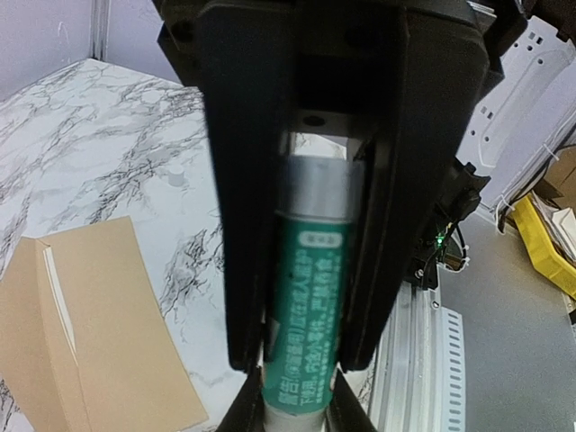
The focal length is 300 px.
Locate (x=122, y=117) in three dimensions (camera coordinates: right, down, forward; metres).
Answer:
(-0.268, -0.164, 0.406)

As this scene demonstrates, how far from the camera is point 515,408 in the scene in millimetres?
274

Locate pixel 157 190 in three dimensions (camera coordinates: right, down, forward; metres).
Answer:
(-0.161, -0.038, 0.335)

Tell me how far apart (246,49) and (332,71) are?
0.080 feet

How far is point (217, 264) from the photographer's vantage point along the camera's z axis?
11.70 inches

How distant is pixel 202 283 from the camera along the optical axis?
279 mm

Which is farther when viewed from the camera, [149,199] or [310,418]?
[149,199]

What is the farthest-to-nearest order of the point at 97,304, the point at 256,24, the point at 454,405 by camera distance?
1. the point at 454,405
2. the point at 97,304
3. the point at 256,24

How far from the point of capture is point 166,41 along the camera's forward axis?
2.58 inches

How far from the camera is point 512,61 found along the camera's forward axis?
0.238 metres

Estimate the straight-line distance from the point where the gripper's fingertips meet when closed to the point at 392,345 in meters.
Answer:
0.241

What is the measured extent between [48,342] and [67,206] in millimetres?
157

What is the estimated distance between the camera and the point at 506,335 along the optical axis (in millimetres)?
355

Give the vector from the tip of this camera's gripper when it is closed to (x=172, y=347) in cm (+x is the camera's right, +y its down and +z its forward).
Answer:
(-10.3, 5.2, 13.4)

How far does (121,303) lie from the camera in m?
0.235

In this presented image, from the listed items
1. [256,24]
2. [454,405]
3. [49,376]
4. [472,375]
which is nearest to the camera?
[256,24]

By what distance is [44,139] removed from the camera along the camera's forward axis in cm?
32.6

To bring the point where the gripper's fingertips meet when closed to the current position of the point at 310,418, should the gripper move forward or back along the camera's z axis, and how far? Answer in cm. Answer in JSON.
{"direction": "back", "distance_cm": 2.8}

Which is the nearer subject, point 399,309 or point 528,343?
point 399,309

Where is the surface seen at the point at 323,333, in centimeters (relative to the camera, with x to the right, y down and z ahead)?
(0.6, 2.3, 6.0)

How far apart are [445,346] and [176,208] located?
1.165ft

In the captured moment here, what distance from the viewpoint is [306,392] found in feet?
0.204

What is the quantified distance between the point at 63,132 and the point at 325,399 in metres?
0.479

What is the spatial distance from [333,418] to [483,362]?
36.2cm

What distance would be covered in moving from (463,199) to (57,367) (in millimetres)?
445

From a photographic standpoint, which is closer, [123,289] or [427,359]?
[123,289]

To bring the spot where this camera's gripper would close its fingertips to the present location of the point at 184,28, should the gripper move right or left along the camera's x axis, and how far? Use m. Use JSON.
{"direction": "left", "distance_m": 0.026}
